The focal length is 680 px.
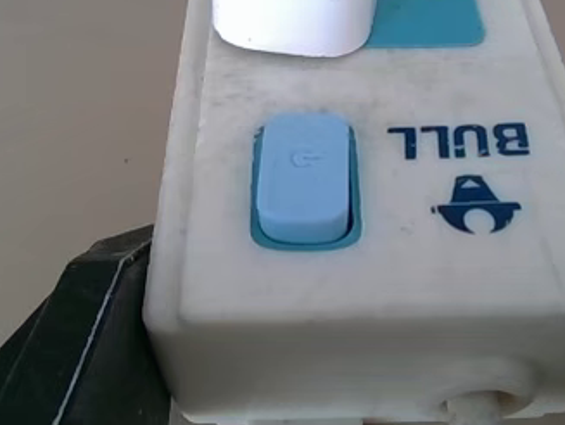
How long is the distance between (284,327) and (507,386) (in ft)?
0.098

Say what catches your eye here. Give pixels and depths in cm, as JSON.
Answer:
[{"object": "blue switch", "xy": [303, 178], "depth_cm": 8.0}]

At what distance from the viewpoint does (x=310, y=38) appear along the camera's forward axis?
3.60 inches

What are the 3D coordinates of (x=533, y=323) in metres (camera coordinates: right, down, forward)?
(0.028, 0.012, 0.075)

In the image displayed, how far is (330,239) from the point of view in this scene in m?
0.079

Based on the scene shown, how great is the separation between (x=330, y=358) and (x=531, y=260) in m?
0.026

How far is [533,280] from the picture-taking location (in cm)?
7.6

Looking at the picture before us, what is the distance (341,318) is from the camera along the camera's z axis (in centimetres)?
7.5

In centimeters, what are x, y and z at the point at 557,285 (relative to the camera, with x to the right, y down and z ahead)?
(3.1, 0.8, 7.5)

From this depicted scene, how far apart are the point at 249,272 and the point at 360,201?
0.016 m

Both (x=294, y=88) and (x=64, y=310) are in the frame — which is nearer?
(x=64, y=310)

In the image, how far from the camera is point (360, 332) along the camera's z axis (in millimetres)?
75

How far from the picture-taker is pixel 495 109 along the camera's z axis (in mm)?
90

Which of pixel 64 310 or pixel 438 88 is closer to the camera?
pixel 64 310

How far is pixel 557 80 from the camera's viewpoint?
0.092 m

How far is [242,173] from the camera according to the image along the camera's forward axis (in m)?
0.086

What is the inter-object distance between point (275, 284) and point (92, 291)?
0.020 m
